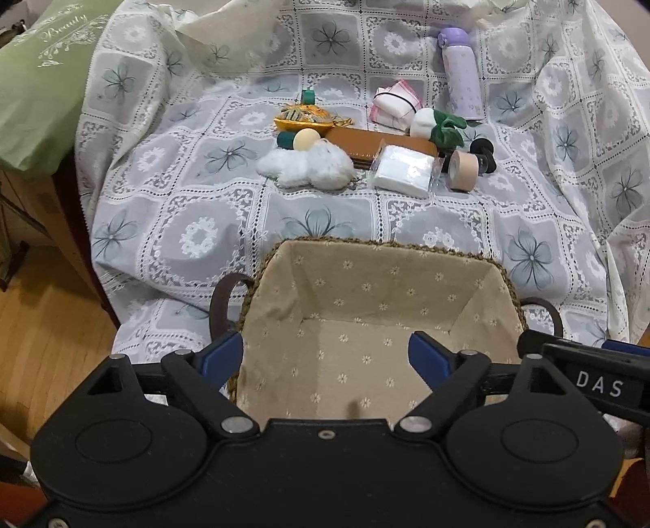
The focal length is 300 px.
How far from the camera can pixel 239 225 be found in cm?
28.3

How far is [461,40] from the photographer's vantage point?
1.305 ft

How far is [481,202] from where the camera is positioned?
31.7 centimetres

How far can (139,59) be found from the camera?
33.7 centimetres

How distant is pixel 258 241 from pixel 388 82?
426 mm

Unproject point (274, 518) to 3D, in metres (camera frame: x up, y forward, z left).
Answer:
(-0.041, 0.036, 0.009)

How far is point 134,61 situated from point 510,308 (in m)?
0.602

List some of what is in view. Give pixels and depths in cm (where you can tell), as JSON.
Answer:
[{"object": "beige tape roll", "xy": [463, 171], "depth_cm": 31.6}, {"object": "yellow embroidered pouch", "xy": [303, 116], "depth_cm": 35.9}, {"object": "lilac bottle", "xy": [461, 73], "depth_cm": 42.5}, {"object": "green cushion", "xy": [41, 81]}, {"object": "woven basket", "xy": [390, 246], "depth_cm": 28.3}, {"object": "brown wallet", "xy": [382, 144], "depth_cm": 32.7}]

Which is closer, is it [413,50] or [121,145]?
[121,145]

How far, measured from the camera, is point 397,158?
0.314 meters

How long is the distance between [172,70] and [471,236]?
0.591 meters

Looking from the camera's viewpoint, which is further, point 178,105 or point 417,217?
point 178,105

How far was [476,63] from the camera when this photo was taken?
43.8 cm

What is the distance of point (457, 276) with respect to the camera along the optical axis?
0.287 meters

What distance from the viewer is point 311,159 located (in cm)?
30.2

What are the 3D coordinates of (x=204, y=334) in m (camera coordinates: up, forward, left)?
(-0.067, 0.274, 0.120)

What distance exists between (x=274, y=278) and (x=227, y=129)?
0.938ft

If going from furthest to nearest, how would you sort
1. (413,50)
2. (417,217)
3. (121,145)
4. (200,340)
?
1. (413,50)
2. (121,145)
3. (417,217)
4. (200,340)
